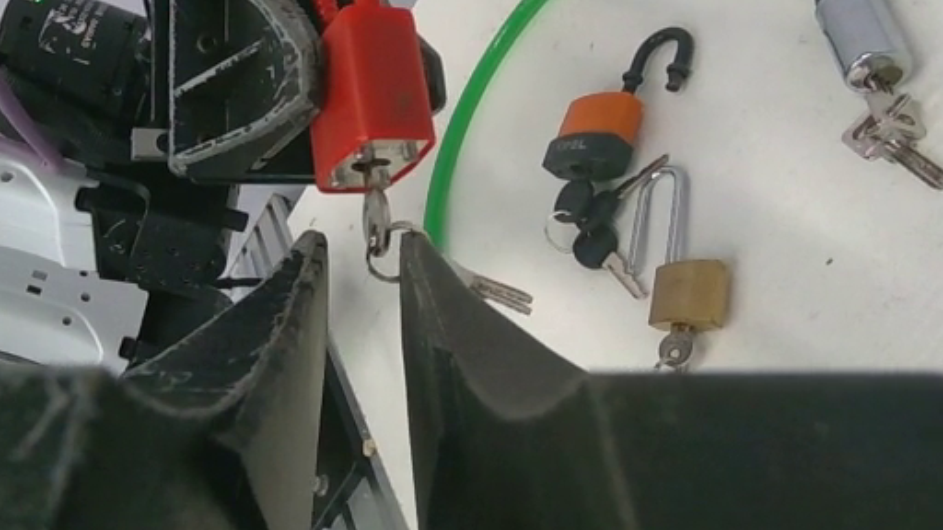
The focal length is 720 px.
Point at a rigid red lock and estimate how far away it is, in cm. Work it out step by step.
Position in the image: (374, 122)
Edges: (372, 6), (372, 177)
Size in the image = 177 - 6 = 171 px
Actual size ≈ 3.5 cm
Distance = focal length * actual size / size in the image = 720 * 3.5 / 171 = 14.7 cm
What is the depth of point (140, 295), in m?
0.450
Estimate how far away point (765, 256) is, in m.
0.274
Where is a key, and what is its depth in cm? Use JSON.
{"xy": [595, 249], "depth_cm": 34.3}
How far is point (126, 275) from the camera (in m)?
0.350
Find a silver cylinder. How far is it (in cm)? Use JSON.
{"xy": [857, 21], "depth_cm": 26.0}
